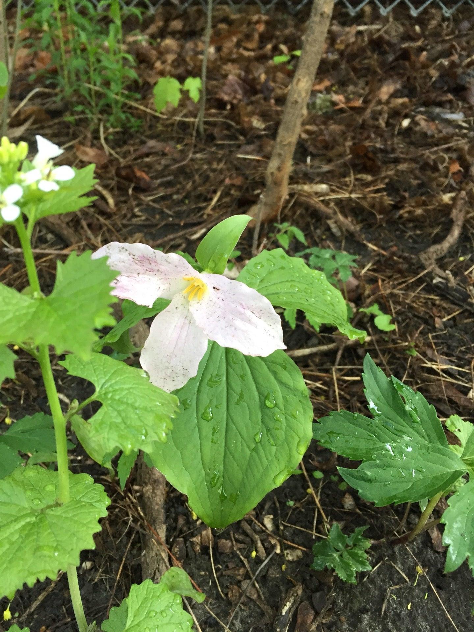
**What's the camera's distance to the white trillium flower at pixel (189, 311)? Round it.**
Somewhere near 33 centimeters.

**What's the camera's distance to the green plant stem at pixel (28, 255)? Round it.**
Somewhere near 24 centimeters.

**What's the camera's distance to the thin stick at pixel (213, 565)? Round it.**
Somewhere near 37 centimeters.

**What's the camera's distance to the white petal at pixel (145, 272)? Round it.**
Somewhere near 31 centimeters.

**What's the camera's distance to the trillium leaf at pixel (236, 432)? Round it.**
Somewhere near 33 centimeters.

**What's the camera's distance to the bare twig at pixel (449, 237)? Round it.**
Somewhere near 52 centimeters.

